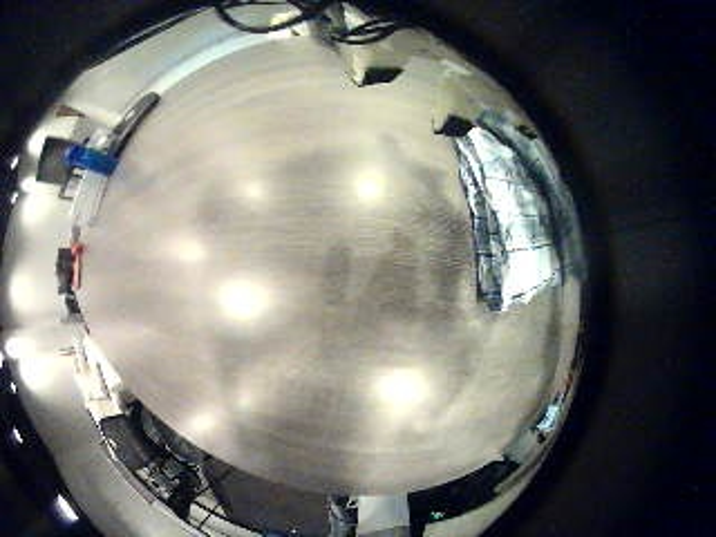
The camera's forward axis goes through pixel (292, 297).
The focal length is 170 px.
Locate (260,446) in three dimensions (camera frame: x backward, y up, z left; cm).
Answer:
(-14.4, -16.4, 3.4)

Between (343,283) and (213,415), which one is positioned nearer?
(343,283)

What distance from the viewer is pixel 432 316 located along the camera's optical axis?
0.101 m

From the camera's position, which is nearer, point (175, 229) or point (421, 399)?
point (421, 399)

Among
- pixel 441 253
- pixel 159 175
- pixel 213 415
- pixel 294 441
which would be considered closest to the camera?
pixel 441 253

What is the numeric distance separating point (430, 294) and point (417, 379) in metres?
0.068

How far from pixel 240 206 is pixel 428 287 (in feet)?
0.557

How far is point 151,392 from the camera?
0.195 metres

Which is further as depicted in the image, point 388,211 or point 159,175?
point 159,175

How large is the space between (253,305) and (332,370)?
0.269 feet

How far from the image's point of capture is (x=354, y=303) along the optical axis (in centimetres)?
11.6

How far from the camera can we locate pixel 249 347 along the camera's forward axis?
0.140m

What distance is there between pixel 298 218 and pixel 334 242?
0.035m

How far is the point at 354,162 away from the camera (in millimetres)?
111

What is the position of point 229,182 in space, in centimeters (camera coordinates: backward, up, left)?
(-14.2, 11.7, 6.3)

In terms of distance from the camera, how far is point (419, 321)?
10.4 centimetres

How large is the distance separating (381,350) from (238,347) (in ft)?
0.390

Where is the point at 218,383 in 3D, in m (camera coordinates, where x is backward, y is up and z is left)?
(-0.152, -0.089, 0.075)

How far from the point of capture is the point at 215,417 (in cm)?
15.7

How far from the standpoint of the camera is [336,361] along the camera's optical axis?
12.1cm

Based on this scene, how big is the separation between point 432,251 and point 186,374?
26.8cm

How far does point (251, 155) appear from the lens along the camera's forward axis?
0.135 metres

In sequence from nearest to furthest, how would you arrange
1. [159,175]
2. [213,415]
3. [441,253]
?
[441,253] → [213,415] → [159,175]
